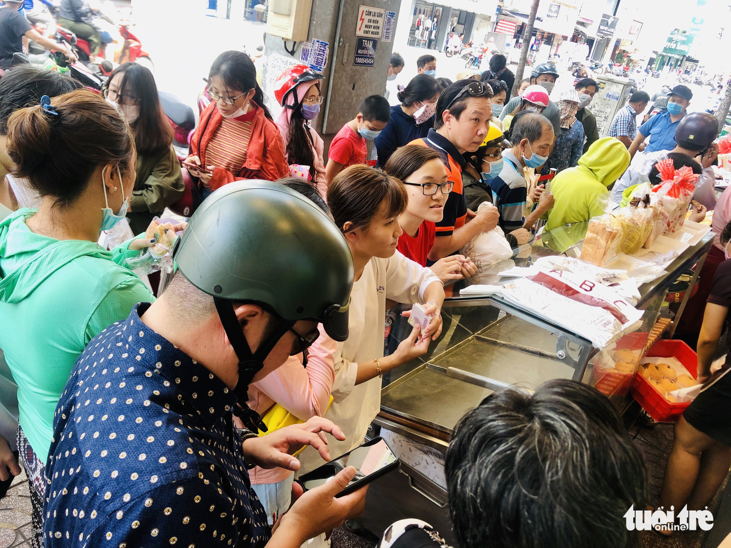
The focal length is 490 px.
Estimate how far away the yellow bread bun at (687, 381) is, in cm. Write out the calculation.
Edge pixels: (676, 382), (695, 379)
Actual size: about 12.8 cm
Apparent size = sqrt((695 - 676)^2 + (382 - 379)^2) = 19 px
Depth = focal length * actual size / apparent size = 490 * 12.8 / 19 = 330.1 cm
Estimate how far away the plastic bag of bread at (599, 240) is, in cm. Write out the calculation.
Edge pixels: (609, 214), (596, 265)
Actual size: about 31.6 cm
Apparent size = sqrt((609 - 596)^2 + (265 - 214)^2) = 53 px
Depth = focal length * actual size / apparent size = 490 * 31.6 / 53 = 292.2 cm
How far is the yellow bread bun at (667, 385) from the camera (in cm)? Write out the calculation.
Edge pixels: (657, 382), (680, 388)
Actual size: about 15.6 cm
Apparent size = sqrt((680 - 657)^2 + (388 - 382)^2) = 24 px
Depth = focal length * actual size / apparent size = 490 * 15.6 / 24 = 318.5 cm
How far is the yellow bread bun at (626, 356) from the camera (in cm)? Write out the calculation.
Edge pixels: (614, 353), (638, 357)
Actual size: about 14.0 cm
Apparent size = sqrt((638 - 614)^2 + (357 - 353)^2) = 24 px
Depth = focal length * actual size / apparent size = 490 * 14.0 / 24 = 285.8 cm
